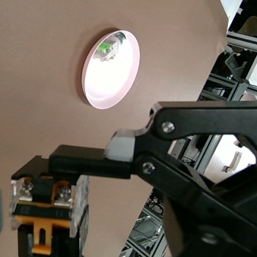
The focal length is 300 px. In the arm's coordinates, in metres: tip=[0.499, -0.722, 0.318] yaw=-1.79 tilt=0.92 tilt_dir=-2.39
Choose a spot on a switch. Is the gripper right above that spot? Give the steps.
Switch: pixel (49, 212)
Where the gripper would land: (82, 209)
Gap right in the picture ≈ -0.026 m
Gap up in the picture ≈ 0.028 m
Picture right, in the arm's axes = (cos(yaw), sin(yaw)) = (cos(-1.79), sin(-1.79)) = (-0.217, -0.976)
Picture up, in the arm's axes = (-sin(yaw), cos(yaw)) = (0.976, -0.217)
Move = gap right × picture right + gap up × picture up = -0.026 × (-0.217, -0.976) + 0.028 × (0.976, -0.217) = (0.033, 0.019) m
Target = tip + move = (0.499, -0.722) + (0.033, 0.019) = (0.532, -0.703) m
Length of the move = √(0.033² + 0.019²) = 0.038 m
Lined up (within 0.02 m)? 0.038 ≥ 0.02, so no
